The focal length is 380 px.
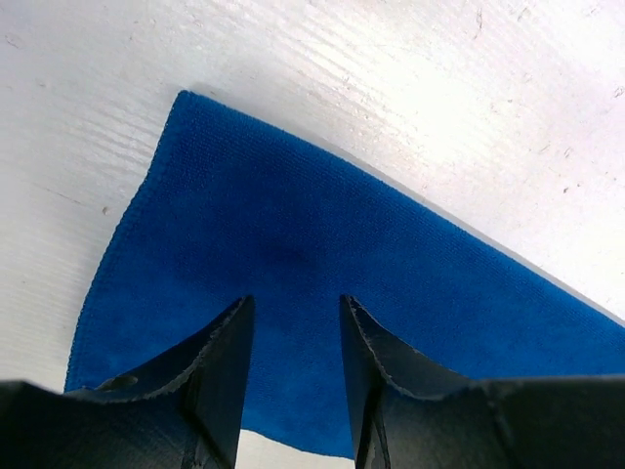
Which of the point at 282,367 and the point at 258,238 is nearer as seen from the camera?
the point at 258,238

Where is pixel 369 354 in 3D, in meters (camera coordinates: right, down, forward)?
(0.012, 0.027, 0.088)

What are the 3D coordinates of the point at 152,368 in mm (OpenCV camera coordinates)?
(-36, 28, 81)

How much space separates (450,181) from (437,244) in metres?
0.03

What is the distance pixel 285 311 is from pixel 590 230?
0.513ft

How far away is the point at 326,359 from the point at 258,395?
4.2 cm

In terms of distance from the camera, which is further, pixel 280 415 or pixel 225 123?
pixel 280 415

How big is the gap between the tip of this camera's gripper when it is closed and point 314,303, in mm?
21

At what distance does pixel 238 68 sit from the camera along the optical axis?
135mm

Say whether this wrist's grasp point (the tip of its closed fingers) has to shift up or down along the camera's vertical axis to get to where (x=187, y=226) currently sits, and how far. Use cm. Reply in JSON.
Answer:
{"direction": "up", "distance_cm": 2.9}

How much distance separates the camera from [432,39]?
141 mm

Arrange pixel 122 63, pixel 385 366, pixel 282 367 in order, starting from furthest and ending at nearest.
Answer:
pixel 282 367, pixel 122 63, pixel 385 366

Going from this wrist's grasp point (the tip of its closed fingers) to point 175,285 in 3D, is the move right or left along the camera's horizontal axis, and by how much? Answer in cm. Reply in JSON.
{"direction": "left", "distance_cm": 5.1}

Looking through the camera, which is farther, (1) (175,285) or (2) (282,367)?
(2) (282,367)

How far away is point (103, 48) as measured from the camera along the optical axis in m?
0.13

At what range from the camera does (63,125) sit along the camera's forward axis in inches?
5.30

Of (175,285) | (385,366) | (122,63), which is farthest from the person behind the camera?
(175,285)

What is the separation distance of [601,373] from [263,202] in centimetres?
23.1

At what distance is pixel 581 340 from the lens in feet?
0.70

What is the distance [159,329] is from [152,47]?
110 mm

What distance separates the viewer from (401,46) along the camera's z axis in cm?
14.1

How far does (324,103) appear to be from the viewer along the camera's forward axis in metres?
0.14

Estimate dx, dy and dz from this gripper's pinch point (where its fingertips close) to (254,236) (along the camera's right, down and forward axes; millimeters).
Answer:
(-18, -25, 5)

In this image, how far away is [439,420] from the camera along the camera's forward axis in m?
0.04

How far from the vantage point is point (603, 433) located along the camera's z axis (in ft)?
0.10

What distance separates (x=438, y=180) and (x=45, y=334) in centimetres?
18.7

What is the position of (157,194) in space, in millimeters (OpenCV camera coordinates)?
(-62, -16, 145)
